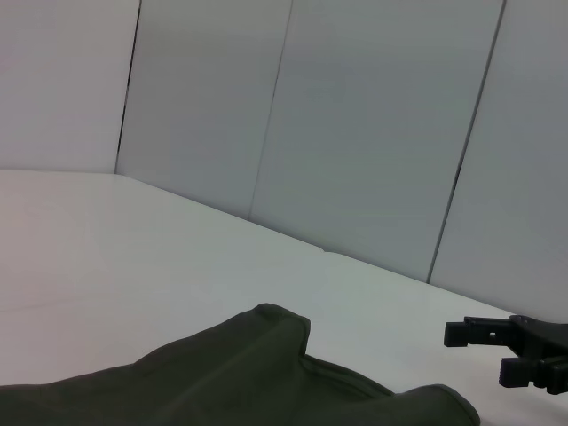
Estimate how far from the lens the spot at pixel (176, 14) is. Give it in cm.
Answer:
roughly 110.8 cm
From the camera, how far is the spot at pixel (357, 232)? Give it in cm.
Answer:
roughly 93.4 cm
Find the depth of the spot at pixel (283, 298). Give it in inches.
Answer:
roughly 25.7 in
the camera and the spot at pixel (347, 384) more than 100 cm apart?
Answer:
no
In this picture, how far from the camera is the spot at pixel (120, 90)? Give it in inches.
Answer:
roughly 45.9 in
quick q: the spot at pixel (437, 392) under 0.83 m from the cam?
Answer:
yes
